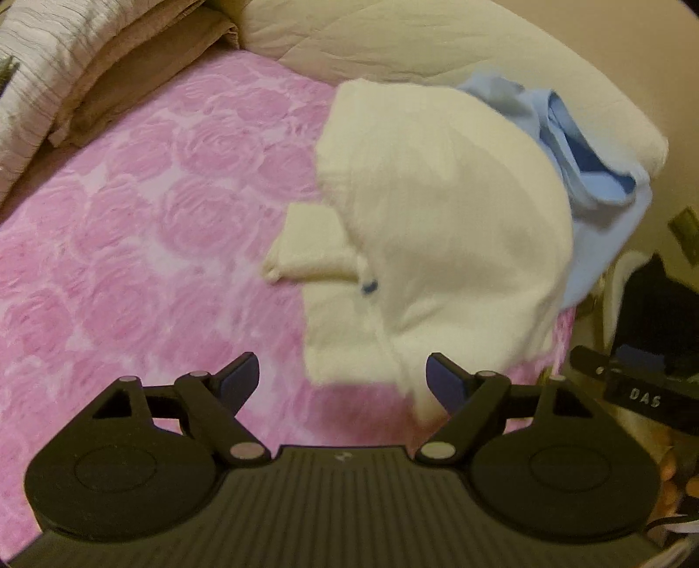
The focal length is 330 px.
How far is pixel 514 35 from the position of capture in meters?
0.334

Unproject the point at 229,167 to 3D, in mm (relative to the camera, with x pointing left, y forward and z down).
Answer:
(167, 424, -164)

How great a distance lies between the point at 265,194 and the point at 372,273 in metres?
0.216

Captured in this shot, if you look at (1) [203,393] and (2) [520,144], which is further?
(2) [520,144]

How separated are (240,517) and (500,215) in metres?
0.303

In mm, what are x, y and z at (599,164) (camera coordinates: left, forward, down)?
(-346, 310, -158)

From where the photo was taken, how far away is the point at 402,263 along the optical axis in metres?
0.274

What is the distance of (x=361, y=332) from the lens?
34.3 cm

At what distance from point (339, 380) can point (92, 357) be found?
30.4 centimetres

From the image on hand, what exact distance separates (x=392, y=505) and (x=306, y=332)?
1.003 ft

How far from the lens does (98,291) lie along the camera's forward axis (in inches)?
12.78

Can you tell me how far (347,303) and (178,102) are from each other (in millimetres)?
478

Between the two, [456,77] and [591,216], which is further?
[456,77]

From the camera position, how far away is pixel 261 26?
486 millimetres

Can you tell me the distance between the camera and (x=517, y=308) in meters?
0.287

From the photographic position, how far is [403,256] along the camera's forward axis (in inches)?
10.64

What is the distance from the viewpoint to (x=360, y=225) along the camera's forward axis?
25.6 cm

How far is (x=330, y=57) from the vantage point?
0.478m

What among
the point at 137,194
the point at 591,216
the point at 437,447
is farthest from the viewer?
the point at 137,194

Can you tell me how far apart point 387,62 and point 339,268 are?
36.7 centimetres

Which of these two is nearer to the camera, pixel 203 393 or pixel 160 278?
pixel 203 393

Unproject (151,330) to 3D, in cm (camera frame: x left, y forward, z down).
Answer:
(22.5, 32.2, 5.8)

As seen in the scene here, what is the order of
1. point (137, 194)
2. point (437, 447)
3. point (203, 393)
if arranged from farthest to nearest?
point (137, 194), point (203, 393), point (437, 447)
